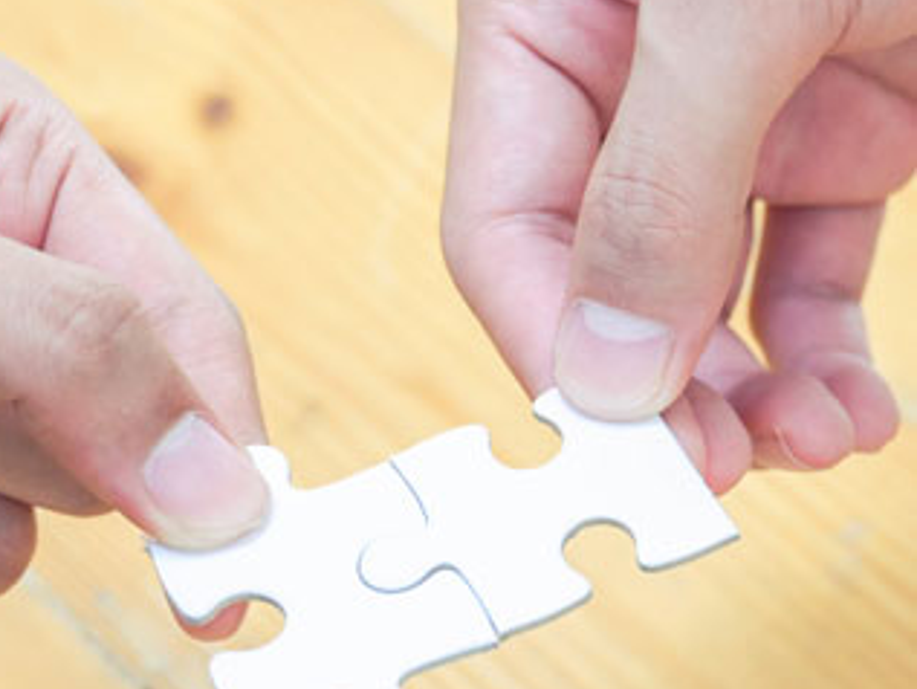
Prompt: Which of these two is further from the camera: the point at (455,513), the point at (854,96)?
Response: The point at (854,96).

Prompt: How far is the point at (420,473) from the white jigsaw puzzle piece at (545,510)?
Response: 0.7 in.

Prompt: how far is it the point at (455,513) to the point at (854,96)
Response: 5.2 in.

Prompt: quick q: the white jigsaw puzzle piece at (545,510) under 8 in from the cam? Answer yes or no.
Response: No.

